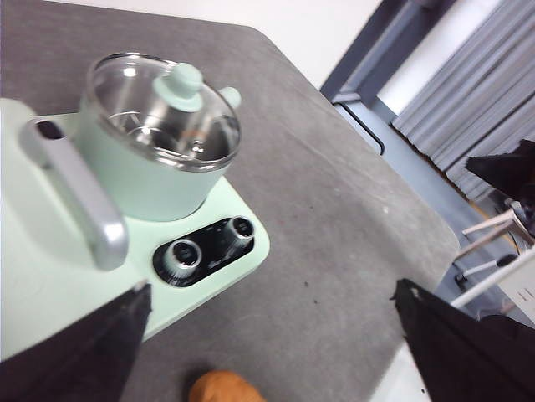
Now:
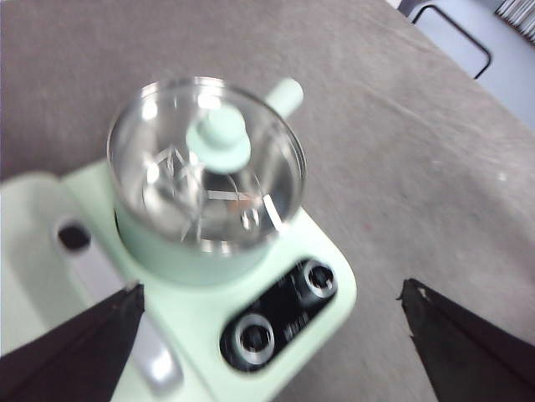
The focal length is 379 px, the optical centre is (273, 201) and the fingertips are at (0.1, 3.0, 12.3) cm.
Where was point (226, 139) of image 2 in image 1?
[188, 83]
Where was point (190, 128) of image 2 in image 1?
[157, 78]
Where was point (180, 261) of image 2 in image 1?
[134, 172]
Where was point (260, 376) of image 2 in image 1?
[185, 288]
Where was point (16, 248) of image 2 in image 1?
out of view
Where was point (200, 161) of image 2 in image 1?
[163, 98]
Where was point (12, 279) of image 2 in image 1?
out of view
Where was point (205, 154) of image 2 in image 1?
[167, 95]
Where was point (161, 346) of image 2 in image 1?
[115, 216]
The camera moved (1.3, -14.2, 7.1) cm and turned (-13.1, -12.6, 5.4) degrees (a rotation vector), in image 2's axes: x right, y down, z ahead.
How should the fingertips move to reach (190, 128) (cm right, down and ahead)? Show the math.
Same point in image 1: (157, 78)
Lens distortion: small
Without the rotation = (157, 78) rotated by (13.1, 12.6, -5.4) degrees = (221, -10)
Disparity in y = -10 - 128 = -138 px
Pixels from centre = -10 - 201 = -211 px
Depth = (focal length × move down - pixels from centre × move ahead) / disparity = (379 × (-14.2) - (-211) × 7.1) / (-138) = (-5381.8 - (-1498.1)) / (-138) = -3883.7 / (-138) = 28.1 cm
Right of the camera = (x - centre x) × depth / focal length = (190 - 273) × 28.1 / 379 = -6.2 cm
Down from the camera = (y - centre y) × depth / focal length = (128 - 201) × 28.1 / 379 = -5.4 cm
Offset = (right, down, depth) - fingertips = (-6.2, -5.4, 28.1) - (0.1, 3.0, 12.3) = (-6.3, -8.4, 15.8) cm
Would closing now pinch that exact spot? no
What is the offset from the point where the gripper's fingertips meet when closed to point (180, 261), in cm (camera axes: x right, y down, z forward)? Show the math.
Same point in image 1: (134, 172)
Lens distortion: small
Without the rotation = (134, 172) rotated by (13.1, 12.6, -5.4) degrees = (213, 95)
Disparity in y = 95 - 261 = -166 px
Pixels from centre = 95 - 201 = -106 px
Depth = (focal length × move down - pixels from centre × move ahead) / disparity = (379 × (-14.2) - (-106) × 7.1) / (-166) = (-5381.8 - (-752.6)) / (-166) = -4629.2 / (-166) = 27.9 cm
Right of the camera = (x - centre x) × depth / focal length = (180 - 273) × 27.9 / 379 = -6.8 cm
Down from the camera = (y - centre y) × depth / focal length = (261 - 201) × 27.9 / 379 = 4.4 cm
Offset = (right, down, depth) - fingertips = (-6.8, 4.4, 27.9) - (0.1, 3.0, 12.3) = (-6.9, 1.4, 15.6) cm
Would closing now pinch that exact spot? no
